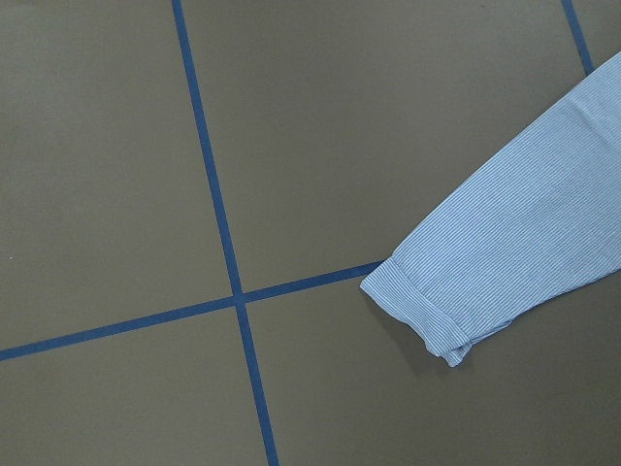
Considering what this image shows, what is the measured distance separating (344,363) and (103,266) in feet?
0.843

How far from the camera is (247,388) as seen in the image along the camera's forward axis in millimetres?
431

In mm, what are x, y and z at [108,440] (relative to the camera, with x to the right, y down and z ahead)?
(-194, 196, 430)

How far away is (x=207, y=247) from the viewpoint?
449mm

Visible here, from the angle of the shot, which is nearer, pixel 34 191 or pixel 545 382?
pixel 545 382

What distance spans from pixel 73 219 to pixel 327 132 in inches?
10.71

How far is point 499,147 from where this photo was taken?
0.452 meters

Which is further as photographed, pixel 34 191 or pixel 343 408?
pixel 34 191

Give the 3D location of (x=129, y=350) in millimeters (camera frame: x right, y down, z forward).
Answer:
(-177, 112, 440)

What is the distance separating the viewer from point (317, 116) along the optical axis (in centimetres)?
46.1

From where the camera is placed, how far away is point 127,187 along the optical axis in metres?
0.458

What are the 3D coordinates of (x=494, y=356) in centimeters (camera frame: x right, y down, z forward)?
(17.4, 11.5, 42.8)

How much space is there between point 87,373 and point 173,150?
0.769ft

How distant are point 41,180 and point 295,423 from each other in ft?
1.160

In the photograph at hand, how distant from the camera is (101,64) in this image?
1.559 ft

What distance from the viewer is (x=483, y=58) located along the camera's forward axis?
1.517 feet

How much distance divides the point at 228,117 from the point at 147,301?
202 mm

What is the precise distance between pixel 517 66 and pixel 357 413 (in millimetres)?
381

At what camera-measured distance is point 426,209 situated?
0.447m

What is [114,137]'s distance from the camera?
46.5 centimetres
